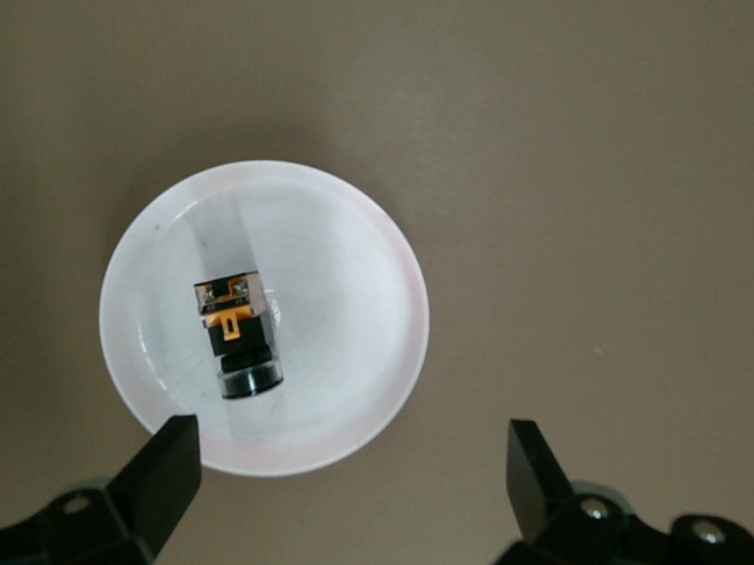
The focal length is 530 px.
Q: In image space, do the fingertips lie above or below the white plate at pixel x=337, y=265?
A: Below.
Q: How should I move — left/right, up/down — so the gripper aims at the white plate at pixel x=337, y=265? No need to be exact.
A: Left: 2 cm, up: 3 cm.
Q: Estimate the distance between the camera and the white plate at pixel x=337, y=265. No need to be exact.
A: 31 cm.
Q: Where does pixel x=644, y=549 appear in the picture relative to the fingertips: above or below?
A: Below.
